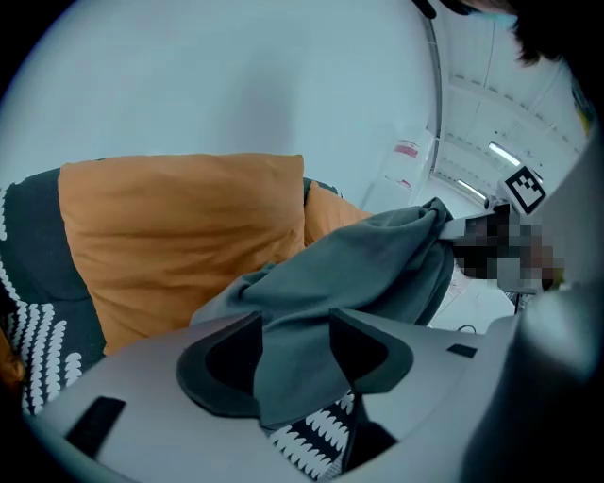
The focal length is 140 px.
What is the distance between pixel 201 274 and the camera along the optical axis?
0.636 feet

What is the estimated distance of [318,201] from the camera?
0.470 m

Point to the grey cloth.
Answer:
[359, 274]

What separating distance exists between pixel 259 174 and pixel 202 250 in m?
0.161

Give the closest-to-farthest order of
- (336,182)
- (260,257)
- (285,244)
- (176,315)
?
(176,315) → (260,257) → (285,244) → (336,182)

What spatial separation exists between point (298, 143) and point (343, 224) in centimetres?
32.1

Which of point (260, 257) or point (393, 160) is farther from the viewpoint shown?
point (393, 160)

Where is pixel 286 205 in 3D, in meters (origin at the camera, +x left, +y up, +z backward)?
(0.022, 0.077, -0.290)

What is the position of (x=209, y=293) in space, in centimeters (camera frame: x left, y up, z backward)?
(13.8, -8.1, -19.6)

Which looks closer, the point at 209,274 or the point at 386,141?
the point at 209,274

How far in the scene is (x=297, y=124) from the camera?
39.2 centimetres

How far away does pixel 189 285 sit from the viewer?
0.178m

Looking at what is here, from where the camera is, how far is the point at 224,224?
20.8cm

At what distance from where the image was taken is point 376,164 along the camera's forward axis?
851mm

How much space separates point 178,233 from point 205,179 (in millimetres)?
87

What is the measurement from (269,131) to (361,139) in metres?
0.555

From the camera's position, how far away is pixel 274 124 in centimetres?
35.0

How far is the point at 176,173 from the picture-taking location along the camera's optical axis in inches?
6.01
